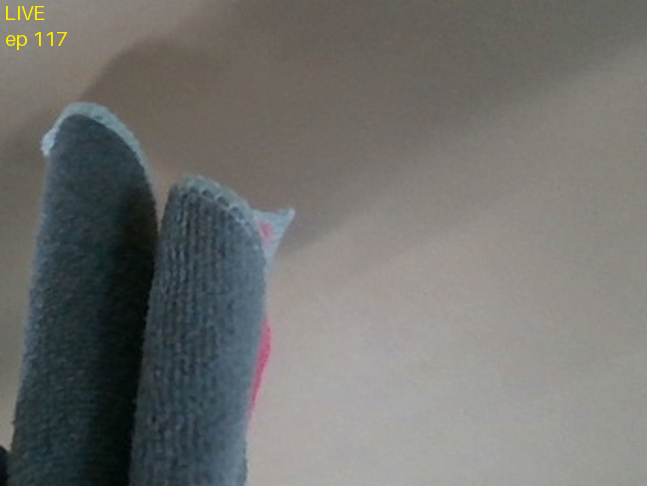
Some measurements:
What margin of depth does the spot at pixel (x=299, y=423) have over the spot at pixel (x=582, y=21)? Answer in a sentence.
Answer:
It's 12.7 centimetres deeper.
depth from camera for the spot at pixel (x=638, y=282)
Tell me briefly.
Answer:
Roughly 36.1 centimetres.
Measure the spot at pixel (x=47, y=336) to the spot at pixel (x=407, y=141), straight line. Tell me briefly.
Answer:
17.3 centimetres or so.
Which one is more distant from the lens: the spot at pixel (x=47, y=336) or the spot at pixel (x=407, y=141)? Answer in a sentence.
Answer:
The spot at pixel (x=407, y=141) is further.
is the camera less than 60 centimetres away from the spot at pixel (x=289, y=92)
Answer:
Yep
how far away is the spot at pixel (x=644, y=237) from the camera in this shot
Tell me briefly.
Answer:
34.2 centimetres.
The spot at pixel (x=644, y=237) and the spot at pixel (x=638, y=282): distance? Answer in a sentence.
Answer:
It's about 2.9 centimetres.
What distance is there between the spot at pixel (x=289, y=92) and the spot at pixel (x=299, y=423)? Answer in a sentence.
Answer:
I'd say 20.0 centimetres.
